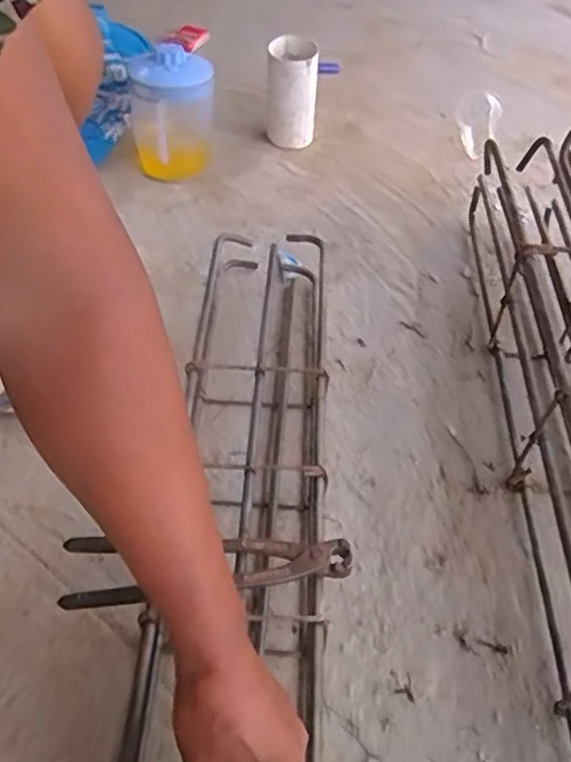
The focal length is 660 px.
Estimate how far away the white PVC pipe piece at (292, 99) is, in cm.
107.5
